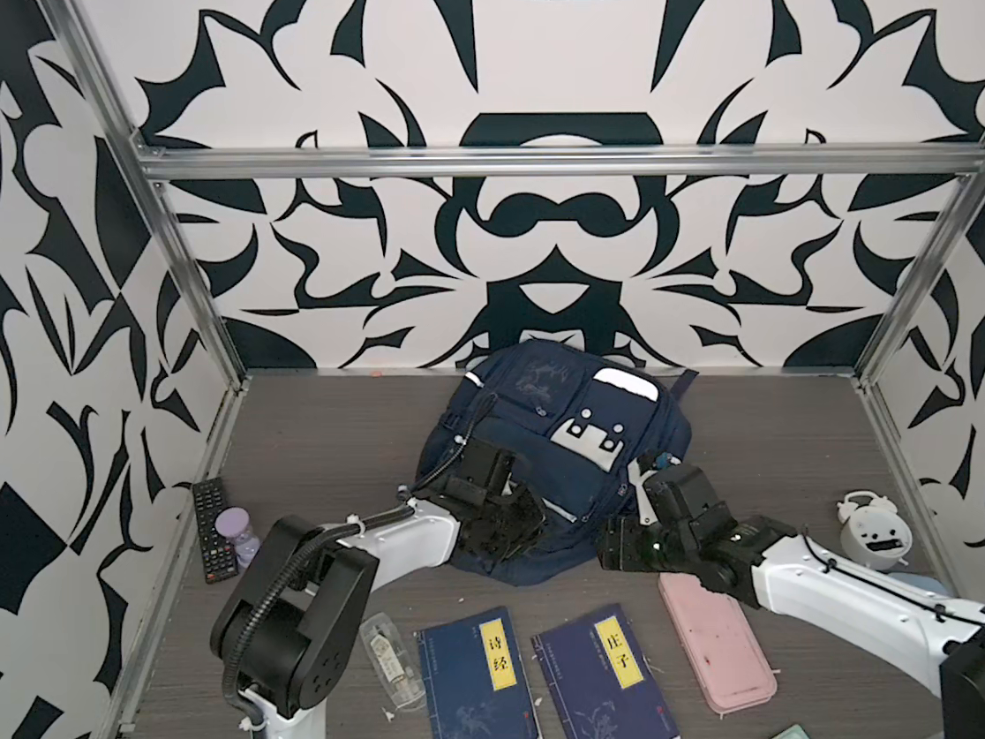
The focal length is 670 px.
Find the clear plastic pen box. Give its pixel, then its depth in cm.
(402, 680), 86.6 cm
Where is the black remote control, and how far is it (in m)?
(209, 494), 1.040 m
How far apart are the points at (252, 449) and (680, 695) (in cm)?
82.1
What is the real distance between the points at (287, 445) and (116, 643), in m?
0.379
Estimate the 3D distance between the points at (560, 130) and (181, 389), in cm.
72.6
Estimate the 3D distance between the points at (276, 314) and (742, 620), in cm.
92.3
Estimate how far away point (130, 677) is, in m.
0.933
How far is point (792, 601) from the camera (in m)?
0.593
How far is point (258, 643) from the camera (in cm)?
50.3
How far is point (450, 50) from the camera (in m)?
0.852
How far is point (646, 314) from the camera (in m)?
1.191
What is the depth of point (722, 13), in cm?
82.5
